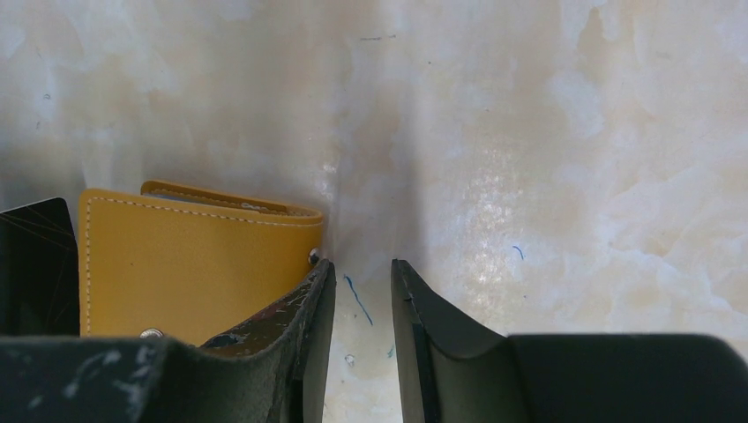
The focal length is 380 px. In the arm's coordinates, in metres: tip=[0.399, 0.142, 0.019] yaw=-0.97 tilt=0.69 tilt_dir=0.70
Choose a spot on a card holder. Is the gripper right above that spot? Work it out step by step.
Card holder: at (193, 253)
Going straight down, the gripper lands at: (365, 263)
Offset right in the picture ≈ -0.056 m
Offset up in the picture ≈ 0.010 m
Picture right, in the arm's axes = (cos(yaw), sin(yaw)) = (cos(-0.97), sin(-0.97)) = (0.565, -0.825)
Picture up, in the arm's axes = (-sin(yaw), cos(yaw)) = (0.825, 0.565)
Move = offset right × picture right + offset up × picture up = -0.056 × (0.565, -0.825) + 0.010 × (0.825, 0.565) = (-0.023, 0.052) m
New position = tip + move = (0.399, 0.142) + (-0.023, 0.052) = (0.376, 0.194) m
Distance to move = √((-0.023)² + 0.052²) = 0.057 m
Lined up (within 0.02 m)? 0.057 ≥ 0.02, so no
